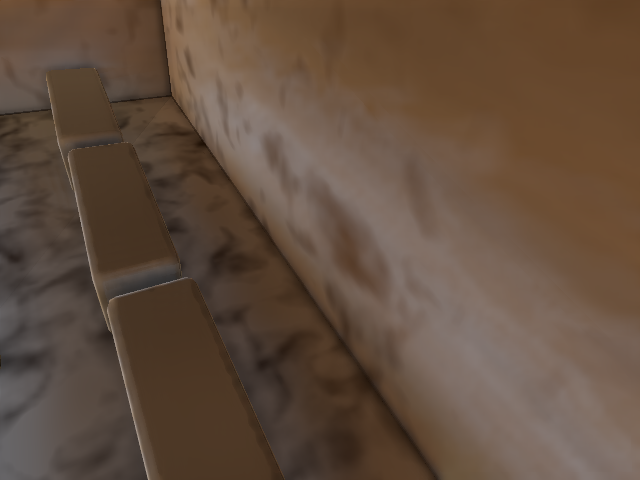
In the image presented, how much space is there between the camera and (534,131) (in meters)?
0.100

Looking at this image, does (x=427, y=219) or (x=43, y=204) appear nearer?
(x=427, y=219)

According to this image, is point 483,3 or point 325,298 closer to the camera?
point 483,3

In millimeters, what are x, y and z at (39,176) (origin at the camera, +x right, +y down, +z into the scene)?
(-182, -41, 293)

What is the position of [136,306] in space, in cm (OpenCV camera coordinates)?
(-6.9, 2.5, 17.0)

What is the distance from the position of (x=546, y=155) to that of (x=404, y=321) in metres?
0.084

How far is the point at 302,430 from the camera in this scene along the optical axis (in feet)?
0.593

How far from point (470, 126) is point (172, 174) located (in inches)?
9.45

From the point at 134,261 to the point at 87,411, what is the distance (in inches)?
2.42

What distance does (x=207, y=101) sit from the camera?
0.312 meters

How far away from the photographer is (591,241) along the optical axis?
95 mm

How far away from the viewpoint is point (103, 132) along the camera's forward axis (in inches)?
10.46

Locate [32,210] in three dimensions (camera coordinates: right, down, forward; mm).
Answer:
(-170, -17, 266)

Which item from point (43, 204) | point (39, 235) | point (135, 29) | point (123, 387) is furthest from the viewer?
point (135, 29)

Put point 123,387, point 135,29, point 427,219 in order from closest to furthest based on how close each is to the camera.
point 427,219 → point 123,387 → point 135,29

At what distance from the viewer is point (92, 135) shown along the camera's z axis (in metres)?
0.263

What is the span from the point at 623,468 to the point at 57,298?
230 millimetres

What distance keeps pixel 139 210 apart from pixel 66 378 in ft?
0.258

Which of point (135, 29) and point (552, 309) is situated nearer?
point (552, 309)

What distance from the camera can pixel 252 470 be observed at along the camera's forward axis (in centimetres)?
12.9

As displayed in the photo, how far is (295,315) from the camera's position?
0.740 ft

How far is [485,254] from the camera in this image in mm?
122

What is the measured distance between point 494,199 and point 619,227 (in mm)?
30
